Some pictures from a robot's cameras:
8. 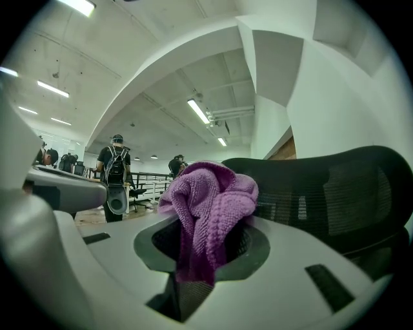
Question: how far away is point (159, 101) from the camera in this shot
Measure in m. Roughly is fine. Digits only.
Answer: 2.6

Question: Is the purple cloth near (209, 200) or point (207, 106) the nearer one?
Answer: purple cloth near (209, 200)

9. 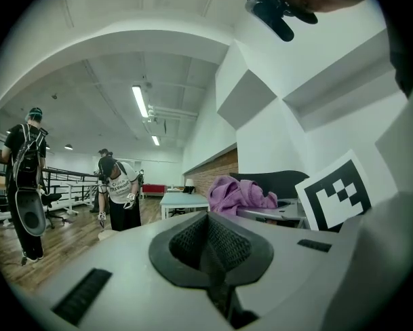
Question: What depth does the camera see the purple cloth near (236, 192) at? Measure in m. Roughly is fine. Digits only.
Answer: 0.2

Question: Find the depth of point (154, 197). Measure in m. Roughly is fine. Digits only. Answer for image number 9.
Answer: 4.9

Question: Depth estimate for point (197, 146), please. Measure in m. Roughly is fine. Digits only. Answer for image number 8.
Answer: 5.4

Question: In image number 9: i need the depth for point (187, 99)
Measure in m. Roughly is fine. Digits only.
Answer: 2.3

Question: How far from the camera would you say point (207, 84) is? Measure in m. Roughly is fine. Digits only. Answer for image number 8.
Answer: 2.0

